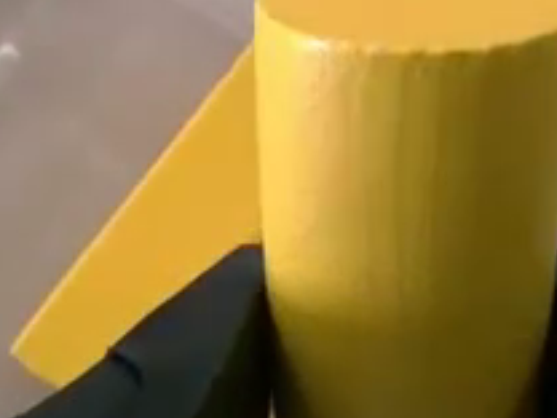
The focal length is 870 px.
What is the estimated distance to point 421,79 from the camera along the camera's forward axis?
2.77 inches

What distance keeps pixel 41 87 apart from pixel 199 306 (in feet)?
0.46

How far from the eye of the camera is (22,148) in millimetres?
208

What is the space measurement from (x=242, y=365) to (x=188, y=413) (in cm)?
1.6

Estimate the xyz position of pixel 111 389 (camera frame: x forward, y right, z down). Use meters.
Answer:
(0.070, -0.013, 0.014)

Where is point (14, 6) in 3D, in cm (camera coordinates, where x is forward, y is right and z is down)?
(21.7, -6.6, -5.1)

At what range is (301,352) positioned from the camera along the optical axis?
89 millimetres

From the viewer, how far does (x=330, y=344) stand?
86mm

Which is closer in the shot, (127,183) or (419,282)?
(419,282)

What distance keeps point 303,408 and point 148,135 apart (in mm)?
130

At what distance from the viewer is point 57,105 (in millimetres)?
211

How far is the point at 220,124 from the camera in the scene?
0.19m

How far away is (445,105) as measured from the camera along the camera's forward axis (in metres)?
0.07

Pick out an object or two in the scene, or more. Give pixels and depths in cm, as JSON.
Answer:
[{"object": "yellow cylinder", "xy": [411, 213], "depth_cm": 7.6}, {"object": "yellow bar", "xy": [132, 280], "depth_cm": 18.2}]

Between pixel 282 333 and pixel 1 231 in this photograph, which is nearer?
pixel 282 333

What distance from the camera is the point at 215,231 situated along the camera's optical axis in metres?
0.19

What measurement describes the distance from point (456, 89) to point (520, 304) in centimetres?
2.4
